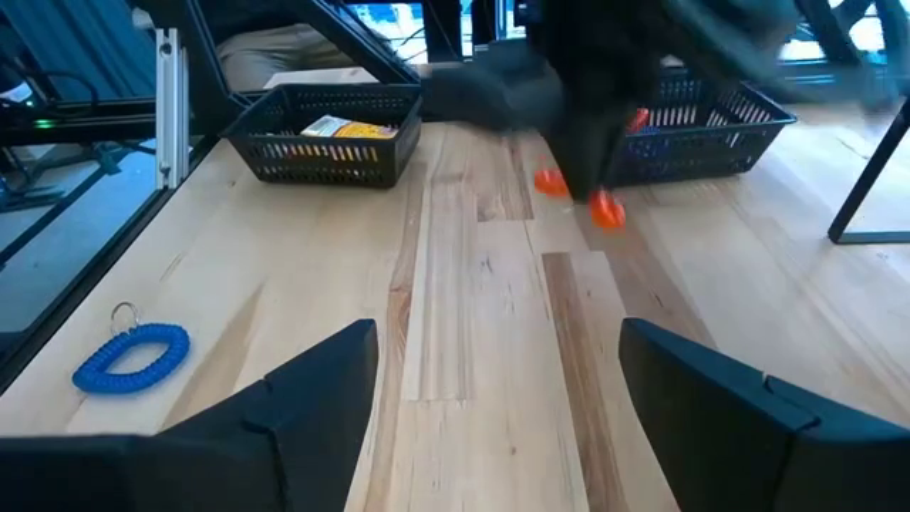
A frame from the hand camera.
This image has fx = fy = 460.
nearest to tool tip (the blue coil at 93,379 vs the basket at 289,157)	the blue coil
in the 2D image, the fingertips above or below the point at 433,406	above
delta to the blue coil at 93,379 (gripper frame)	0.217 m to the left, 0.097 m down, 0.116 m forward
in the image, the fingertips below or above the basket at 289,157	below
